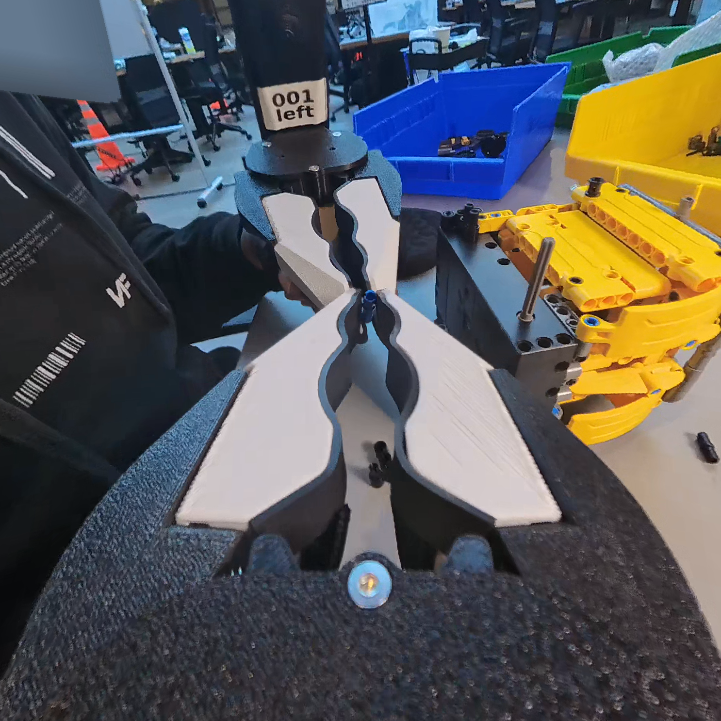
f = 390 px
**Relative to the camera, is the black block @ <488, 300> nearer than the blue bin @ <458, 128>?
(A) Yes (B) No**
A

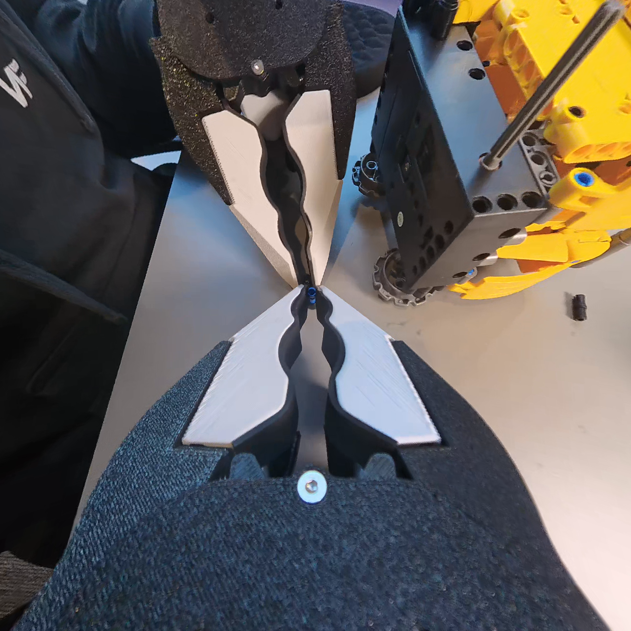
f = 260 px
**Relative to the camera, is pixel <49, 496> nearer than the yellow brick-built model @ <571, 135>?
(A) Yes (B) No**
B

